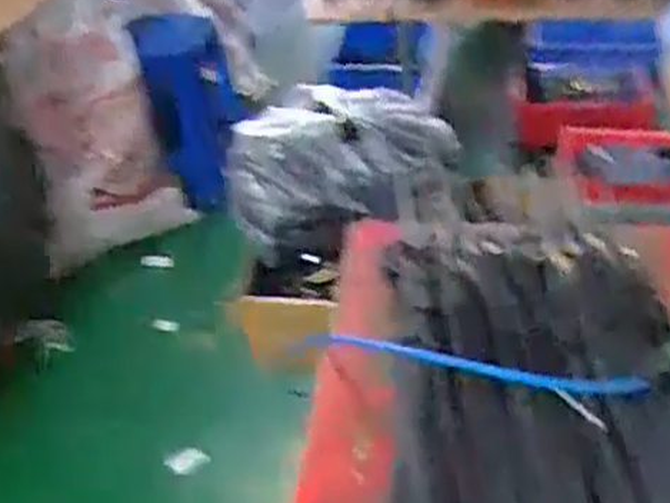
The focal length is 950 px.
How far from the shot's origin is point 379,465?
3.129ft

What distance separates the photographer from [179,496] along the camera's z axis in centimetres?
206.0

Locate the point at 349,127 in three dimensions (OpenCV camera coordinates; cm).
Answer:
(2.3, -19.5, 150.2)

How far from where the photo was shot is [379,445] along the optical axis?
3.139ft

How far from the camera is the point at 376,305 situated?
1293mm

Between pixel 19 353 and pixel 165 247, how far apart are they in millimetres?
462

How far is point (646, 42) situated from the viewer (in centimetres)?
259.8

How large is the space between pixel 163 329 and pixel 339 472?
55.68 inches

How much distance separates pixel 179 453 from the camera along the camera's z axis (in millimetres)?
2085

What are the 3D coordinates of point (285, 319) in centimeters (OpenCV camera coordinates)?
(-7.2, 9.8, 137.5)

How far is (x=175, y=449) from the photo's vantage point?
2.107m

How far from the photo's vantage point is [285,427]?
193.0 centimetres

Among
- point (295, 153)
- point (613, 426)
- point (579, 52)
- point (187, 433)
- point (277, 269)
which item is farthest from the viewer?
point (579, 52)

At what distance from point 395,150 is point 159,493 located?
39.14 inches

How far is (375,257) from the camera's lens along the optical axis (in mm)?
1253

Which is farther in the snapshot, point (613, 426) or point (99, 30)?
point (99, 30)

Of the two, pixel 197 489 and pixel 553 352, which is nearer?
pixel 553 352

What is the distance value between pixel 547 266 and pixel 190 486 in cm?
119.4

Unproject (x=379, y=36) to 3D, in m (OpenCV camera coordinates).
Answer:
(0.123, -0.597, 2.644)

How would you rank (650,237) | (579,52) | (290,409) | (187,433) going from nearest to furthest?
(650,237) < (290,409) < (187,433) < (579,52)

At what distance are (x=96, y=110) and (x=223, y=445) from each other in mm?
1180

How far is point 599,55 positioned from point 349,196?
1538 mm

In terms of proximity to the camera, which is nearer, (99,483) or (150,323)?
(99,483)
